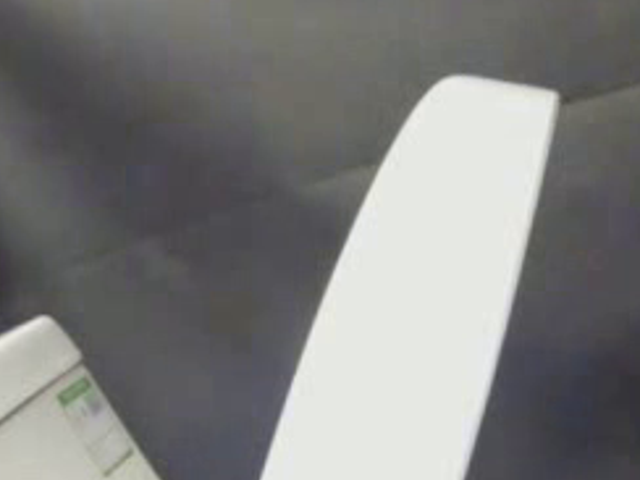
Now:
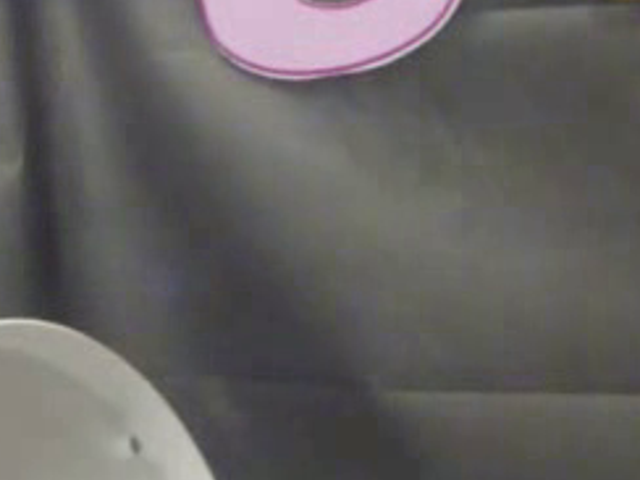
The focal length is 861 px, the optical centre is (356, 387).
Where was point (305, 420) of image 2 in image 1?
[250, 250]
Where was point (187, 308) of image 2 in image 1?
[87, 183]
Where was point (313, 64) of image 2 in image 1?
out of view
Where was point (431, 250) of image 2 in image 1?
[300, 35]
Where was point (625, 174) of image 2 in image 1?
out of view
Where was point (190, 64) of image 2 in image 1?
out of view
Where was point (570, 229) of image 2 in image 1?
out of view
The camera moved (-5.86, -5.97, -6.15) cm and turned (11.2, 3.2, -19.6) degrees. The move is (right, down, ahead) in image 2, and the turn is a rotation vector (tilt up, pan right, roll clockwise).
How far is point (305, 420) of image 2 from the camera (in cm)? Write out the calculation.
In image 1: (250, 250)
Lens distortion: too large to triangulate
Estimated depth ≈ 80.6 cm
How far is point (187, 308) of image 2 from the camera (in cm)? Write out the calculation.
In image 1: (87, 183)
Lens distortion: too large to triangulate
Estimated depth ≈ 83.1 cm
